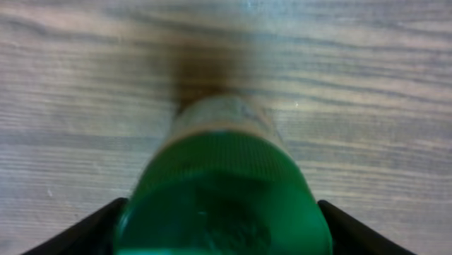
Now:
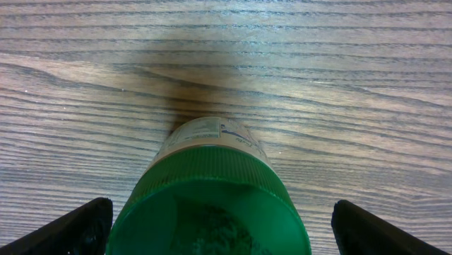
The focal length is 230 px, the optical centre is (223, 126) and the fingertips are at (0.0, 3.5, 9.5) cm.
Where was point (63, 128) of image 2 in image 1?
[60, 85]
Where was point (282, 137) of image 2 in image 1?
[299, 86]
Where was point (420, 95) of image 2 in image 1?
out of view
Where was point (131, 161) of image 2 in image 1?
[135, 119]
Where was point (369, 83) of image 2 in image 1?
[404, 17]
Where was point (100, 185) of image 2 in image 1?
[106, 145]
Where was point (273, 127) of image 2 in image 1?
[289, 76]
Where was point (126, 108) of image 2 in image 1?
[125, 61]
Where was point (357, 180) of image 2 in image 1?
[384, 133]
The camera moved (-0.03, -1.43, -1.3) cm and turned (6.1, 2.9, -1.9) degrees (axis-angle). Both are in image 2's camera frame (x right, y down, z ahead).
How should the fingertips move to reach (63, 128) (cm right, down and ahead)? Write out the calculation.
In image 1: (60, 85)
Lens distortion: small
Corrected for the turn = (60, 85) rotated by (-6.1, -2.9, 1.9) degrees = (46, 103)
Disparity in y = 103 - 128 = -25 px
Pixels from centre = 103 - 126 = -23 px
Depth = (focal length * move down - pixels from centre * move ahead) / disparity = (230 * (-1.43) - (-23) * (-1.3)) / (-25) = (-328.9 - 29.9) / (-25) = -358.8 / (-25) = 14.4 cm
Right of the camera ~ -10.2 cm
Down from the camera ~ 0.1 cm
From the fingertips = (right, down, depth) - fingertips = (-10.2, 0.1, 14.4) - (0.0, 3.5, 9.5) = (-10.2, -3.4, 4.9) cm
Between the fingers? no
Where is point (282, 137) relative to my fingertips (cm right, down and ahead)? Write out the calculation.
In image 1: (299, 86)
Lens distortion: small
Corrected for the turn = (299, 86) rotated by (-6.1, -2.9, 1.9) degrees = (286, 114)
Disparity in y = 114 - 137 = -23 px
Pixels from centre = 114 - 126 = -12 px
Depth = (focal length * move down - pixels from centre * move ahead) / disparity = (230 * (-1.43) - (-12) * (-1.3)) / (-23) = (-328.9 - 15.6) / (-23) = -344.5 / (-23) = 15.0 cm
Right of the camera = (x - centre x) * depth / focal length = (282 - 223) * 15.0 / 230 = 3.8 cm
Down from the camera = (y - centre y) * depth / focal length = (137 - 126) * 15.0 / 230 = 0.7 cm
From the fingertips = (right, down, depth) - fingertips = (3.8, 0.7, 15.0) - (0.0, 3.5, 9.5) = (3.8, -2.8, 5.5) cm
Between the fingers? no
